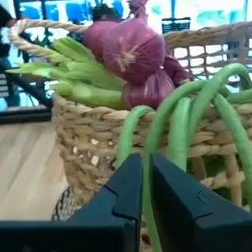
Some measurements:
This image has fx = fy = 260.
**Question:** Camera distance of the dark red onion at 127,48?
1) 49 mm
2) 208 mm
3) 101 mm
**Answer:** 2) 208 mm

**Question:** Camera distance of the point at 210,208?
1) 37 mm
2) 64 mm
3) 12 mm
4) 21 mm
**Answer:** 2) 64 mm

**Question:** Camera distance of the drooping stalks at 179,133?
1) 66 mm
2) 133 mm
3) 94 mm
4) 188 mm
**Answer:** 2) 133 mm

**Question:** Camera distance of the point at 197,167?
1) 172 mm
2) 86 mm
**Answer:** 1) 172 mm

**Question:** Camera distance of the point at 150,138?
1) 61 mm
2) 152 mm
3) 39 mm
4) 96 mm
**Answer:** 2) 152 mm

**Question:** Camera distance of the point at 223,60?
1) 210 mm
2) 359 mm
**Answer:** 2) 359 mm

